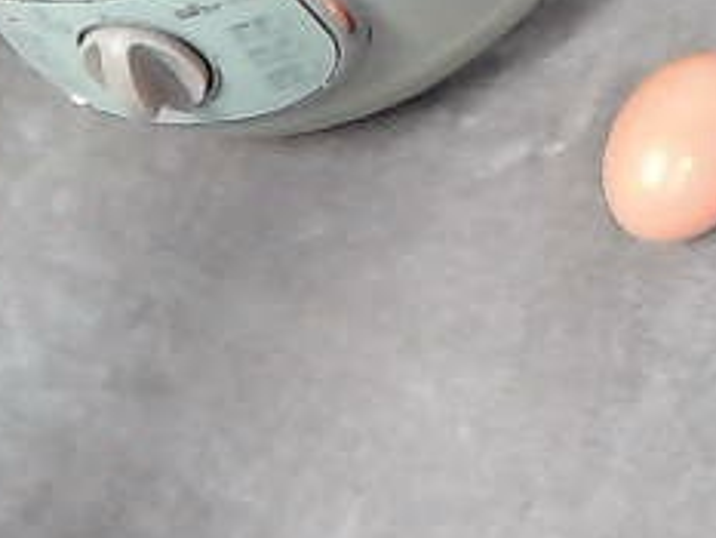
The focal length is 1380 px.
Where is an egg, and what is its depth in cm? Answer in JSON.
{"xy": [686, 136], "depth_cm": 39.0}
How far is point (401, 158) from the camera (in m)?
0.466
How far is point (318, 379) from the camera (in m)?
0.443
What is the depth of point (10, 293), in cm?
50.6
